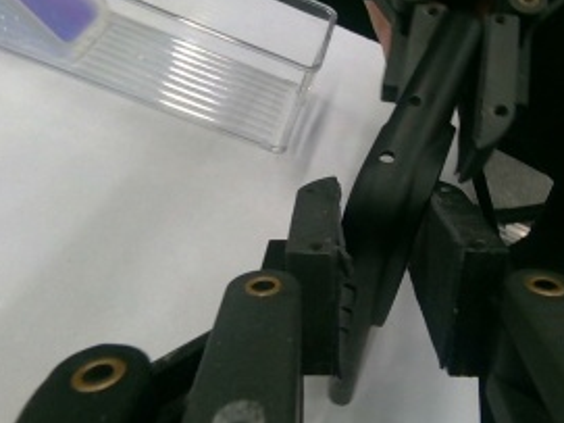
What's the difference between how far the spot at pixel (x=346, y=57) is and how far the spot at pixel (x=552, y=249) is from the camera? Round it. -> 0.11 m
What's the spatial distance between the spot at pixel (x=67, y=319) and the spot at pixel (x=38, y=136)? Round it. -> 0.12 m
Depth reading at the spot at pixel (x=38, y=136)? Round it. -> 0.28 m
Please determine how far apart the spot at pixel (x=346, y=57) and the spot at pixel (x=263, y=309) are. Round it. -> 0.42 m
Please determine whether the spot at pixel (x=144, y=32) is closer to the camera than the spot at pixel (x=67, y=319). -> no
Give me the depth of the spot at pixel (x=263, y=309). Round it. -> 0.06 m
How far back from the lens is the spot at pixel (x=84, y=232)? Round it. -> 0.25 m
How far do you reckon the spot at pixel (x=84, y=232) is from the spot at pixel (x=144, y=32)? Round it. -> 0.20 m
